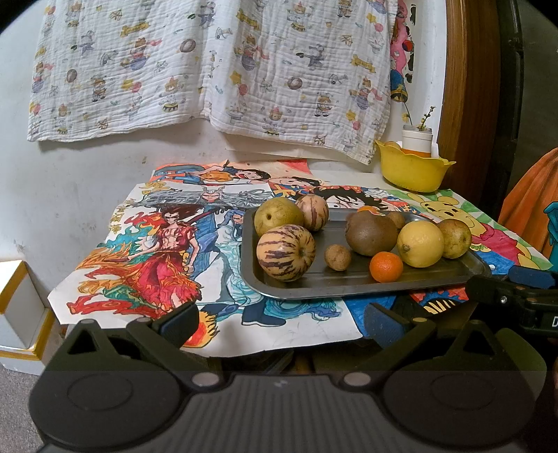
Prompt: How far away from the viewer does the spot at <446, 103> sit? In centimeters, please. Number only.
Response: 55.5

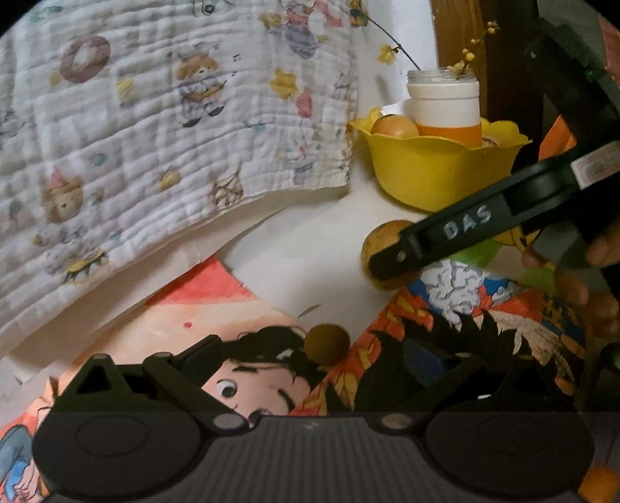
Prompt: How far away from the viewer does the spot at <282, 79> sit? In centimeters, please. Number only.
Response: 20.7

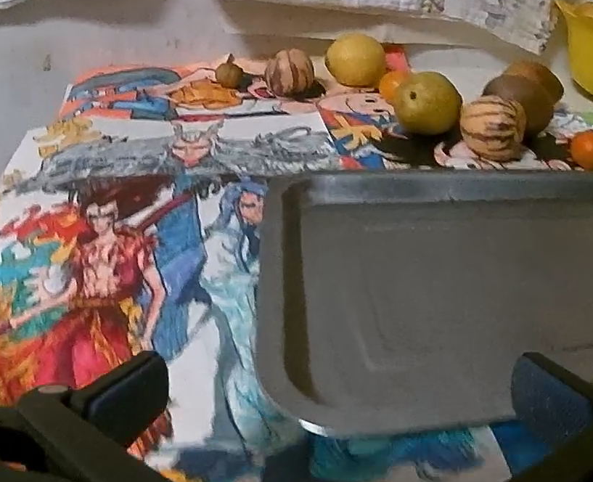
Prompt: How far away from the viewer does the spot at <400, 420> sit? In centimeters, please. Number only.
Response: 18.2

